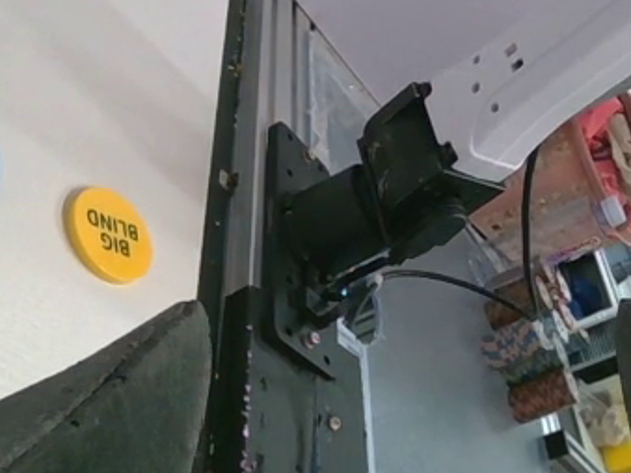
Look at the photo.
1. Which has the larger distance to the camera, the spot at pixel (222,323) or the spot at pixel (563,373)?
That's the spot at pixel (563,373).
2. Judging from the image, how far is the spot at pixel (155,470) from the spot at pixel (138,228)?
My estimate is 0.315 m.
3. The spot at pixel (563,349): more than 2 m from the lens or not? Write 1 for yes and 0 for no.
0
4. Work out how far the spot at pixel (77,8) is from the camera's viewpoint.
Looks like 0.471 m.
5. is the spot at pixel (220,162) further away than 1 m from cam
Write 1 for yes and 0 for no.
0
